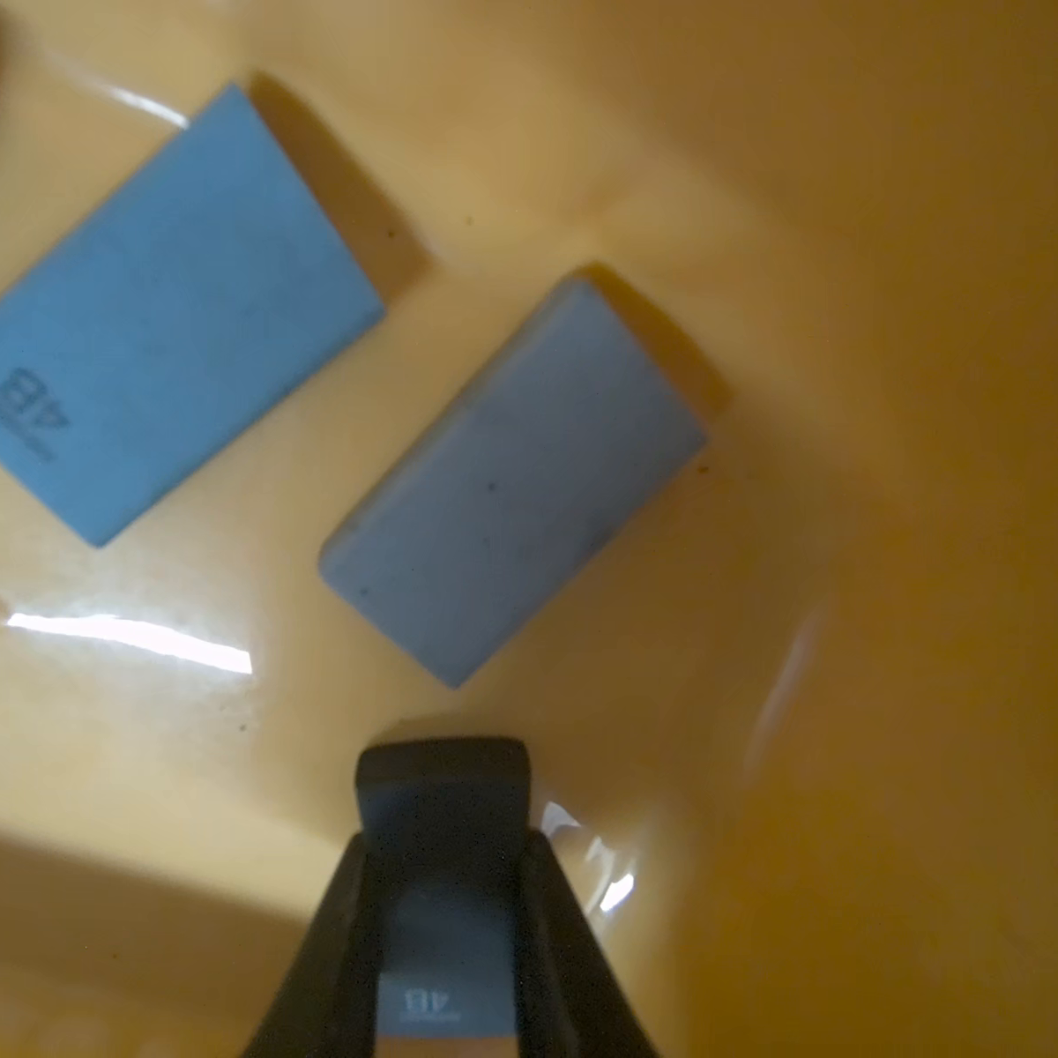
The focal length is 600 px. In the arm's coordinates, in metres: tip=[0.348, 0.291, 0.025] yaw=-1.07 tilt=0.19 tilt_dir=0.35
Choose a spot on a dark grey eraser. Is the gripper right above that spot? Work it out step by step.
Dark grey eraser: pixel (445, 972)
Spot straight below the gripper: (452, 866)
Gap right in the picture ≈ 0.000 m
Gap up in the picture ≈ -0.010 m
Picture right, in the arm's axes = (cos(yaw), sin(yaw)) = (cos(-1.07), sin(-1.07)) = (0.480, -0.877)
Picture up, in the arm's axes = (-sin(yaw), cos(yaw)) = (0.877, 0.480)
Move = gap right * picture right + gap up * picture up = 0.000 * (0.480, -0.877) + (-0.010) * (0.877, 0.480) = (-0.009, -0.005) m
Target = tip + move = (0.348, 0.291) + (-0.009, -0.005) = (0.339, 0.286) m
Length of the move = sqrt((-0.009)^2 + (-0.005)^2) = 0.010 m
Lined up (within 0.02 m)? 0.010 < 0.02, so yes
